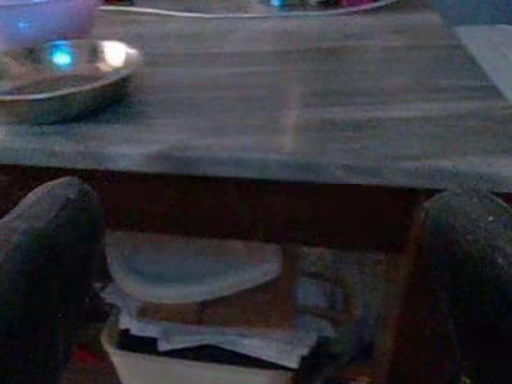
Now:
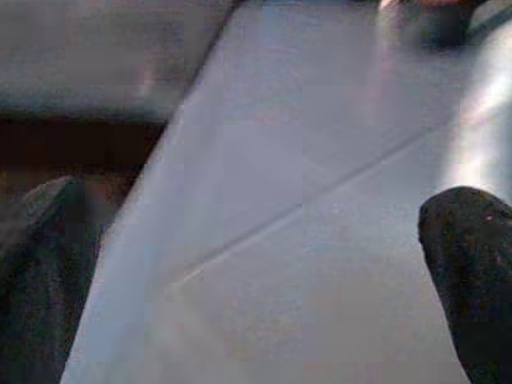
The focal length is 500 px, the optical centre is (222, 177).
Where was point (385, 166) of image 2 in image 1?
out of view
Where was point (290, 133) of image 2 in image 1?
out of view
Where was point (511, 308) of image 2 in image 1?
on the gripper
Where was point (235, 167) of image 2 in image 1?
out of view
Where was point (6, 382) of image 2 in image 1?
on the gripper
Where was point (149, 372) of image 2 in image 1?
out of view
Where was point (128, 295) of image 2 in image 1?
out of view
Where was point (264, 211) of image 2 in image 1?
out of view
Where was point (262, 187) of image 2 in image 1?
out of view
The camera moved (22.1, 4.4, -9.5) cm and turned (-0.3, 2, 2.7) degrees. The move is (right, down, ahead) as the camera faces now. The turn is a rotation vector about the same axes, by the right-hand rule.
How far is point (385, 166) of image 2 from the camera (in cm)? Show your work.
In image 1: out of view, so can't triangulate
Estimated depth ~ 24.9 cm
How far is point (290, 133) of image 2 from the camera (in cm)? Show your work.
In image 1: out of view, so can't triangulate
Estimated depth ~ 29.1 cm
